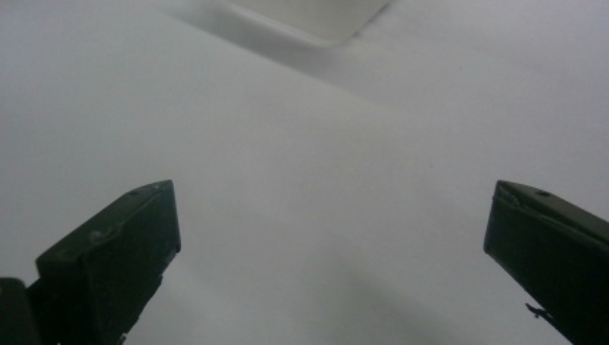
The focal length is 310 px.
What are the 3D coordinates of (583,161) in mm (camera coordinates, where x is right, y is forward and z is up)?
(161, 178, 6)

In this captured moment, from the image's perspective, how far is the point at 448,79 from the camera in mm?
217

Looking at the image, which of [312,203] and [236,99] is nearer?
[312,203]

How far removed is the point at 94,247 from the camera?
56mm

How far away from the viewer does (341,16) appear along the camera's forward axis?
0.855 ft

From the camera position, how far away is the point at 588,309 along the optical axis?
0.200ft

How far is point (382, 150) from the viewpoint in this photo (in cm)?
18.6

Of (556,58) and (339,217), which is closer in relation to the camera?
(339,217)

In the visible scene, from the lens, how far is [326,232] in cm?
16.0

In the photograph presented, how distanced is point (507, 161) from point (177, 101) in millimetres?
212

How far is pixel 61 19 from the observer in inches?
10.74

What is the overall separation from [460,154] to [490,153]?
0.018 metres

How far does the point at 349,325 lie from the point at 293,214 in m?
0.059

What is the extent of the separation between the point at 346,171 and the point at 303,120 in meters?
0.047

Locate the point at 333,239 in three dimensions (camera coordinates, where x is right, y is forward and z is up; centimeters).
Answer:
(1.5, 15.8, -3.4)

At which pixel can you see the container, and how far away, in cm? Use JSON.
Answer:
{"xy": [316, 17], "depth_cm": 26.0}

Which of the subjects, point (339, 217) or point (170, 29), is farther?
point (170, 29)

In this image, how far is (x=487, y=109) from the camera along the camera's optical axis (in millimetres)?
202
